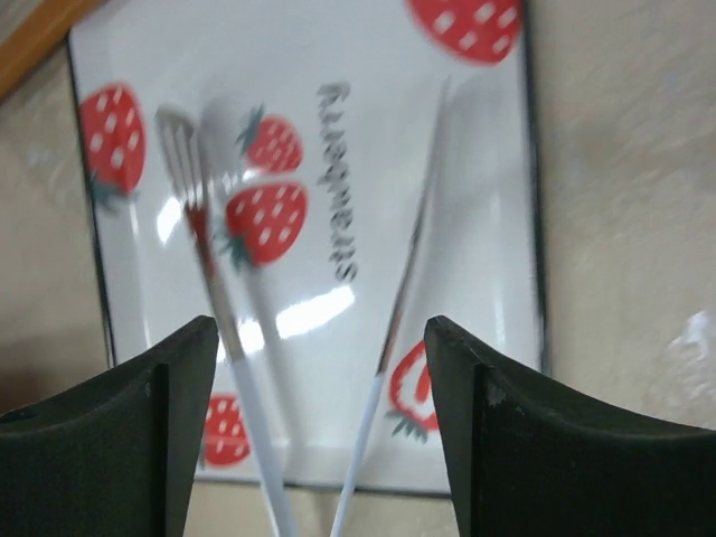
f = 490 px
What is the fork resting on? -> The fork is resting on a white tray printed with red strawberries.
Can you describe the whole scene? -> Two black gripper fingers reach in from the bottom of the view over a white, dark-edged tray printed with red strawberries and the word "strawberry". A fork and another thin metal utensil, both with white handles, lie across the tray. The tray sits on a beige surface, with part of a brown, stick-like object at the top left.
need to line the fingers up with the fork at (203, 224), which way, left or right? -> Left.
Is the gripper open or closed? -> It is open.
